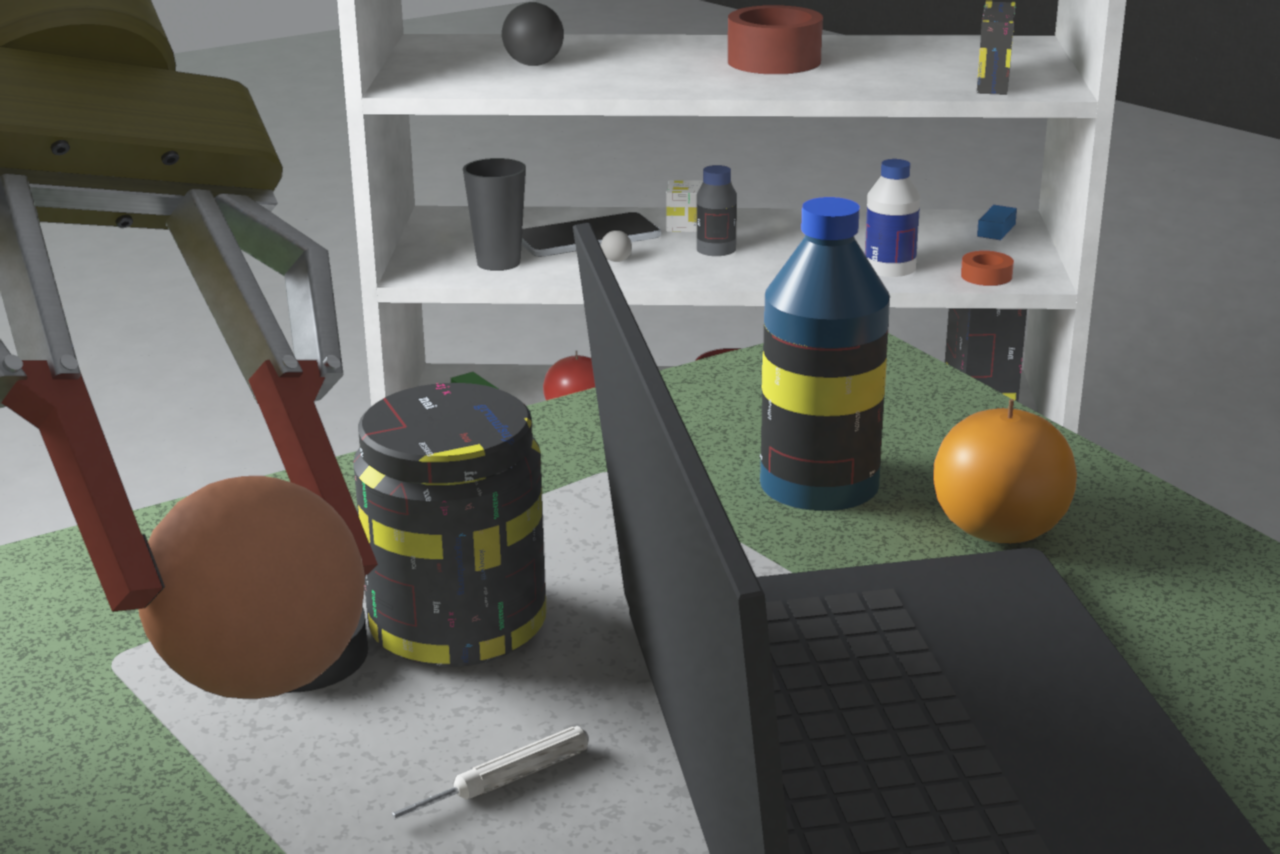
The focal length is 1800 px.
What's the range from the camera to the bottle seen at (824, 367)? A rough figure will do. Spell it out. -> Thirty-seven inches.
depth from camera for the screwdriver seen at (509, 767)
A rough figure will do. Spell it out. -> Thirty inches.
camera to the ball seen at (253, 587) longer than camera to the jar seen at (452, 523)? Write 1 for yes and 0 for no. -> 0
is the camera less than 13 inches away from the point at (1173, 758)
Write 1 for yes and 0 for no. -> 0
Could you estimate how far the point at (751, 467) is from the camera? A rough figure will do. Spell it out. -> Forty-one inches.
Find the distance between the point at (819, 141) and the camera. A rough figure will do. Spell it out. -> One hundred seventy-two inches.
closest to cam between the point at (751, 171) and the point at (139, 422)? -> The point at (139, 422).
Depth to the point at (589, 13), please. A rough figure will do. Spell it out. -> Two hundred eighteen inches.
